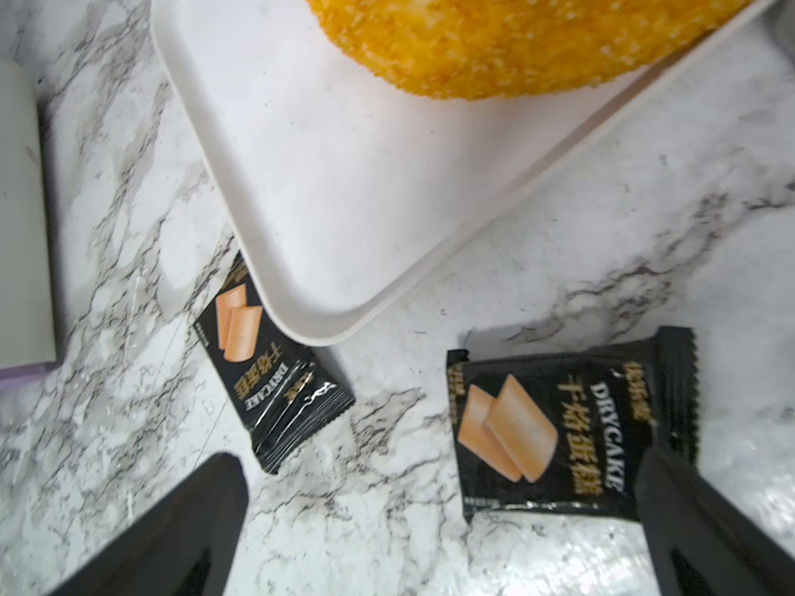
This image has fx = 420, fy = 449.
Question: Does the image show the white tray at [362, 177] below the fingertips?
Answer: no

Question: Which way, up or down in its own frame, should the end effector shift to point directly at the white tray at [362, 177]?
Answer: up

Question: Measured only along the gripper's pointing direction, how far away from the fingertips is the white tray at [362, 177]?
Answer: 11.3cm

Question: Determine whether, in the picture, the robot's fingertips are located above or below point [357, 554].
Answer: above

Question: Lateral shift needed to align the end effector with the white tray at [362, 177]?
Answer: left 3.5cm

